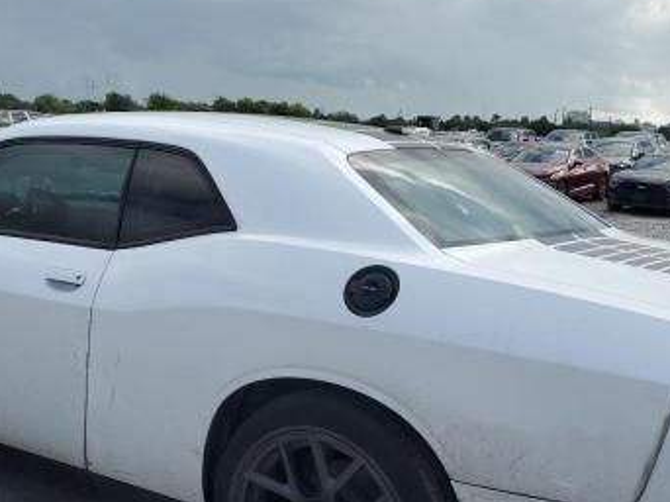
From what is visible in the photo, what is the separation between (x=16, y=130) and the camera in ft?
13.1

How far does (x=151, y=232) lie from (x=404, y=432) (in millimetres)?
1147

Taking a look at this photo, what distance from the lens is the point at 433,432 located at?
8.92ft

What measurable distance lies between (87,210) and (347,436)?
53.5 inches

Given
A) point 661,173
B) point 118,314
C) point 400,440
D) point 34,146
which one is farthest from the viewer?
point 661,173

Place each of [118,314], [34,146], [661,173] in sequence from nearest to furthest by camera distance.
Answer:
[118,314]
[34,146]
[661,173]

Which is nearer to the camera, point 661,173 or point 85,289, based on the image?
point 85,289

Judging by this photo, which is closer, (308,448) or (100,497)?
(308,448)

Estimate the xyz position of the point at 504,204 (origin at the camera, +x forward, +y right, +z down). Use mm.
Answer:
(3623, 575, -154)

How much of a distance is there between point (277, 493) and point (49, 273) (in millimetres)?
1140

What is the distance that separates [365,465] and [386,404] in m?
0.20

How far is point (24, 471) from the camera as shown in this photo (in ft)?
14.4

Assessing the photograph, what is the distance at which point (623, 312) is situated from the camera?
2.61 metres

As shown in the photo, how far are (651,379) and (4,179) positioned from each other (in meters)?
2.54

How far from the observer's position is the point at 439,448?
8.91ft

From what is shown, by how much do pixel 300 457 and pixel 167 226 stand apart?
35.8 inches

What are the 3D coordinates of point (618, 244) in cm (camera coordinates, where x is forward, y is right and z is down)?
(369, 98, -2)

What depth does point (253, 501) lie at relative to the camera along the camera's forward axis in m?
3.10

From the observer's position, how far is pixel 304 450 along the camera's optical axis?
2.99 meters

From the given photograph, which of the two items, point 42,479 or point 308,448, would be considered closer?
point 308,448

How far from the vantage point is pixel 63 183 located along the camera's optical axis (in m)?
3.75

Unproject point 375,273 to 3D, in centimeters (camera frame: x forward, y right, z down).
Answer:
(290, 11, 6)

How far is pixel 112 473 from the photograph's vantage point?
3.41 meters
